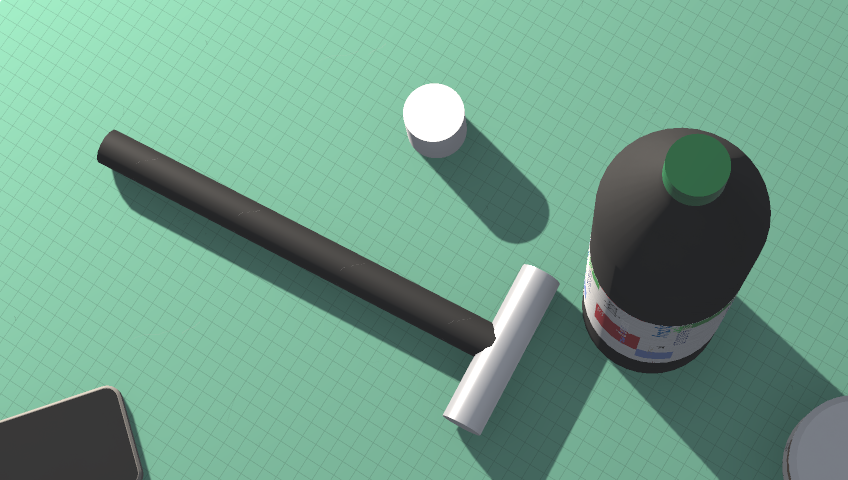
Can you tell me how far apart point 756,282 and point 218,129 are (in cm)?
37.2

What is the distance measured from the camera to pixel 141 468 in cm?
101.3

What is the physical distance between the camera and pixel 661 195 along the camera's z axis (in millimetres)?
745

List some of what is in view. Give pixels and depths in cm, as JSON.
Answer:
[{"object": "hammer", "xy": [359, 276], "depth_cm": 101.3}, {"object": "bottle", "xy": [671, 246], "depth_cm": 76.1}]

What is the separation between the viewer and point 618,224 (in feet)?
2.558

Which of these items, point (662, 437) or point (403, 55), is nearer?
point (662, 437)

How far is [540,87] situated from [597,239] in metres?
0.275

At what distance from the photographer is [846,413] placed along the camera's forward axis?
0.961m

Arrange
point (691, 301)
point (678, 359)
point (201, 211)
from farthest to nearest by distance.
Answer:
point (201, 211)
point (678, 359)
point (691, 301)

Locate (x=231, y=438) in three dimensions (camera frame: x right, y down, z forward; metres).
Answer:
(-0.124, 0.128, 1.018)

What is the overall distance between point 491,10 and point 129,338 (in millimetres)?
329

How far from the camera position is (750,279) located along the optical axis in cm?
102.1

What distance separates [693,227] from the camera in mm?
748

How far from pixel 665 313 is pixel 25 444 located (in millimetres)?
437

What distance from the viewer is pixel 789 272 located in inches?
40.17

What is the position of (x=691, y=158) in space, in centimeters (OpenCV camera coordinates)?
(12.2, -3.7, 72.1)

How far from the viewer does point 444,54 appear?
1074mm
